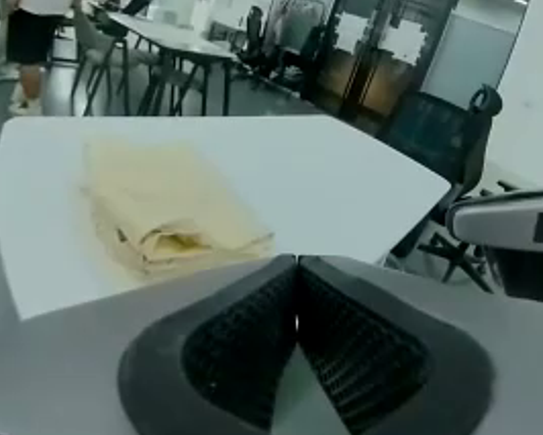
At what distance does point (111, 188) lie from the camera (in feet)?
1.24

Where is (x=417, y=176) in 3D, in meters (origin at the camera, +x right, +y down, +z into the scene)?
(0.491, -0.117, 0.986)

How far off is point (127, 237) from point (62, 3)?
1.93 m

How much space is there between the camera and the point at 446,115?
1.39 m

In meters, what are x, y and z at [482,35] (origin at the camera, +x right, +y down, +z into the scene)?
(2.618, -2.030, 2.804)

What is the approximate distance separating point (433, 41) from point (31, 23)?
4.13 metres

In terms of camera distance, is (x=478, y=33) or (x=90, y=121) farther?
(x=478, y=33)

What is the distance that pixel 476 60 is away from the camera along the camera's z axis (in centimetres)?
297.0

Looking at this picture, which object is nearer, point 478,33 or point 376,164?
point 376,164

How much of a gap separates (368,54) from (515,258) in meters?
4.37

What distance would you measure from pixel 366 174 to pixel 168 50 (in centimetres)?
148.7

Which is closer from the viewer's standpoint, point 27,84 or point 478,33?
point 27,84

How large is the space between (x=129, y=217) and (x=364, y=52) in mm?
4374

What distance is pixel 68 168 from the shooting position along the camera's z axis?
48.8cm

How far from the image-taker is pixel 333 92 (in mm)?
4298

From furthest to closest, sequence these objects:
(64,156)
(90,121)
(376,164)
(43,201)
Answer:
(376,164)
(90,121)
(64,156)
(43,201)

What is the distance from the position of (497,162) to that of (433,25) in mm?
1900

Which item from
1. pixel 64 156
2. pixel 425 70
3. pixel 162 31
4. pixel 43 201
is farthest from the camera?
pixel 425 70

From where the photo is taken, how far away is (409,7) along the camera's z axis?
10.340ft

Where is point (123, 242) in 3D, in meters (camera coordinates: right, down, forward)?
(-0.171, 0.035, 0.360)

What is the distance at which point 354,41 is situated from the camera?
3.80m

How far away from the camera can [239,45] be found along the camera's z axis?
4339 millimetres

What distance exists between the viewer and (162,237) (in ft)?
1.14
